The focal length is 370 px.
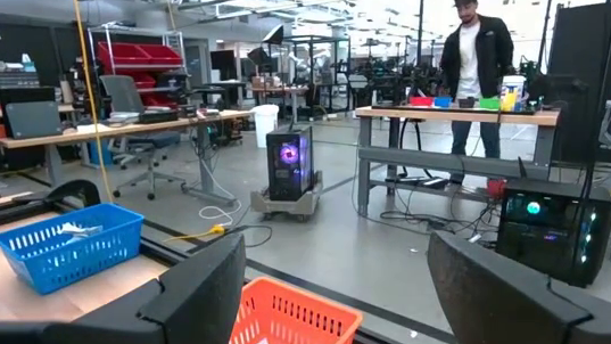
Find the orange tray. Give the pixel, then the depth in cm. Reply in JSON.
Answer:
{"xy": [288, 335], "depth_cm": 33.7}

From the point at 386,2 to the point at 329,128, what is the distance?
6.044 feet

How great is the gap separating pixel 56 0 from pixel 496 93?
4.934 metres

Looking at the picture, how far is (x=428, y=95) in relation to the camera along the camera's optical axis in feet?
10.247

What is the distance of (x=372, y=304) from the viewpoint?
1823 mm

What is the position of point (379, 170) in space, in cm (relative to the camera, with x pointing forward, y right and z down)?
(346.5, 68.8, -1.4)

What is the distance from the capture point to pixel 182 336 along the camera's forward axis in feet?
0.210

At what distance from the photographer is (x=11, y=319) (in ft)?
1.282

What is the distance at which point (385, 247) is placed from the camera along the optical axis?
2.391m

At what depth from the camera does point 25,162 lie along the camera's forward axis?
13.266 ft

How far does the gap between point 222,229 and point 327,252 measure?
2.839 ft

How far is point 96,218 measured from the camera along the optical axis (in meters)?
0.554

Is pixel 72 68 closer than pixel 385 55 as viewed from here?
Yes

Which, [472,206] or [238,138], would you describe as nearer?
[472,206]

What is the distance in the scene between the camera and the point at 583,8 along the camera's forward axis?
2553mm

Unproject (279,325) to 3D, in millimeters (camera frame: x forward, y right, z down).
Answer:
(342, -25, 144)

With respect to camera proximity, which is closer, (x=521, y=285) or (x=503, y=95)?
(x=521, y=285)

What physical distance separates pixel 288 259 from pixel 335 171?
186.6 centimetres
